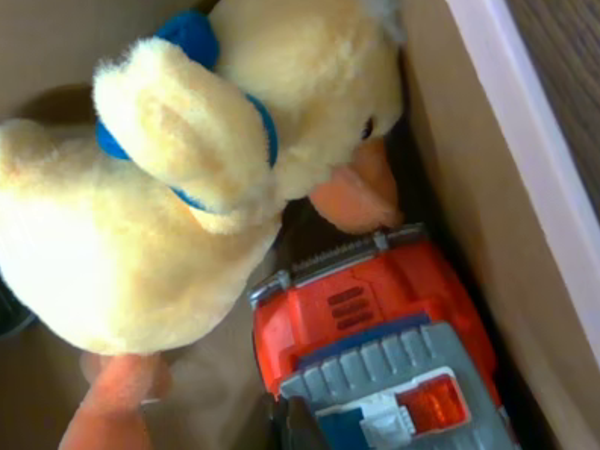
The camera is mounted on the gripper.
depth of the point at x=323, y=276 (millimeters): 131
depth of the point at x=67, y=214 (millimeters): 116
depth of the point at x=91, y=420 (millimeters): 130
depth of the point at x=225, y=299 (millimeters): 131
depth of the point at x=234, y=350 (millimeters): 172
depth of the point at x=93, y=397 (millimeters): 134
